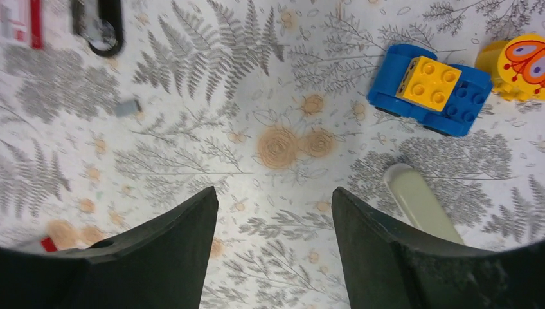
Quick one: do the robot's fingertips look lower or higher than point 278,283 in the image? higher
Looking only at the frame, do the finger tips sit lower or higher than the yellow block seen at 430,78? lower
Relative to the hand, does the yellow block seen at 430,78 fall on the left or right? right
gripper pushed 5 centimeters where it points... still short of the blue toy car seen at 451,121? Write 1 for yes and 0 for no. 1
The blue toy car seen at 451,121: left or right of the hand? right
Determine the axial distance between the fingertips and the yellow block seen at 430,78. about 9.3 centimeters
